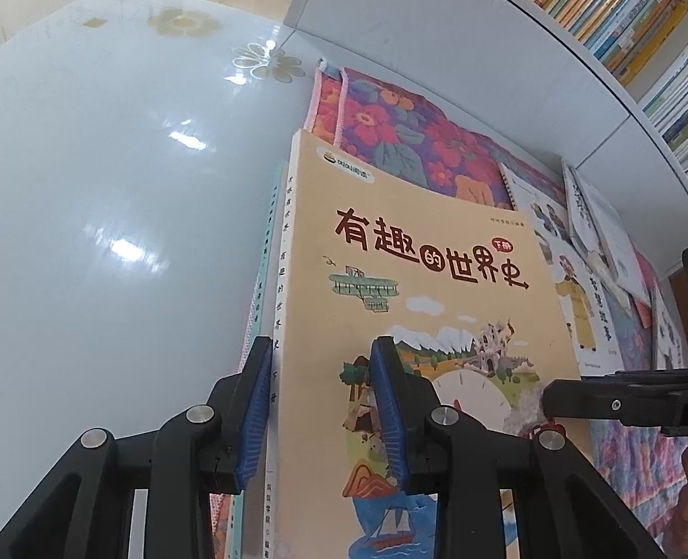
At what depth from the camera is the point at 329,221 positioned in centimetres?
15.1

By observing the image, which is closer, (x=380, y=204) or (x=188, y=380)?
(x=188, y=380)

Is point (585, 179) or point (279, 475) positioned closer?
point (279, 475)

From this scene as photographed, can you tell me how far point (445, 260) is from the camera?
6.88 inches

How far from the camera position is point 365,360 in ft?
0.42

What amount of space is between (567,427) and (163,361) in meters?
0.21

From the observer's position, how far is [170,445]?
65mm

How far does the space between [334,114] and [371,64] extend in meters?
0.18

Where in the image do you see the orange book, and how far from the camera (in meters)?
[420,286], 0.159 meters

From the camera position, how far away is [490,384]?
0.498 ft

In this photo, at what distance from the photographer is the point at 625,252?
440 millimetres

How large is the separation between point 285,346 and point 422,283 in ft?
0.24

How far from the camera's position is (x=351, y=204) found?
0.16 meters

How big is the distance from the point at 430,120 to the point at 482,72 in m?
0.15

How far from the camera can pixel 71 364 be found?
12.3 centimetres

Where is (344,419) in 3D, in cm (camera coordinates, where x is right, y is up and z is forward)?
(0.1, -4.6, 11.3)

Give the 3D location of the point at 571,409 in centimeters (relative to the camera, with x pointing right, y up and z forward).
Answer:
(11.2, -6.6, 14.4)

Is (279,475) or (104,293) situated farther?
(104,293)
